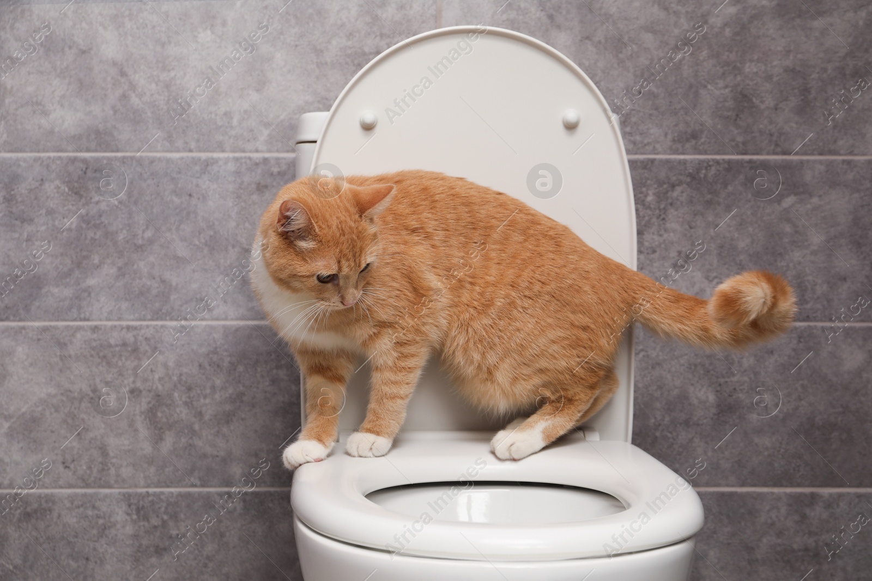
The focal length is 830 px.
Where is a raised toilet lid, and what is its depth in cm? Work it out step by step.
Location: (498, 148)
Opposite edges: (446, 30), (603, 437)
Span in the image = √((603 − 446)² + (437 − 30)²) = 436 px
True span ≈ 48.2 cm
Distance from the camera = focal length × true span ÷ span in the image = 830 × 48.2 ÷ 436 = 91.8 cm
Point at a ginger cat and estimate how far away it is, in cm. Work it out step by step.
Location: (466, 306)
Opposite edges: (252, 280), (788, 328)
Span in the image = √((788 − 252)² + (328 − 280)²) = 538 px
True span ≈ 56.3 cm
Distance from the camera = focal length × true span ÷ span in the image = 830 × 56.3 ÷ 538 = 86.9 cm
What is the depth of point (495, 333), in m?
0.865
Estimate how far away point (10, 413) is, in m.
1.109
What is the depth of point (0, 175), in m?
1.093
